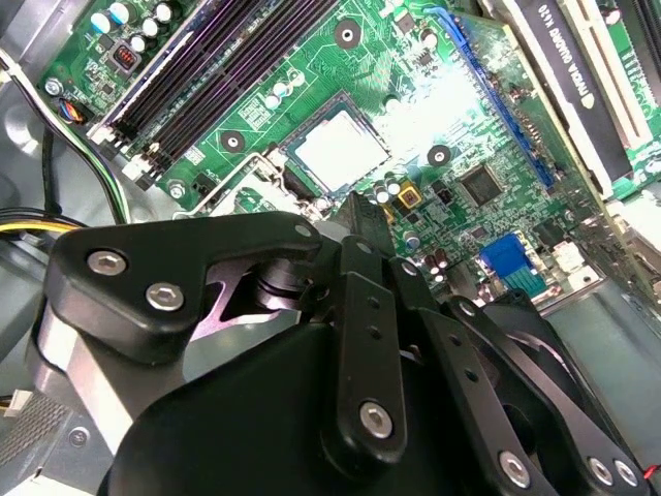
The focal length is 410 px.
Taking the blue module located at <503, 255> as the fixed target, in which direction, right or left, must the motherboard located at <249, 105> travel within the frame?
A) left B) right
B
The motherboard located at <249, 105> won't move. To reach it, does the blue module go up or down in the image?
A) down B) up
B
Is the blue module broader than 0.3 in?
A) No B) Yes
B
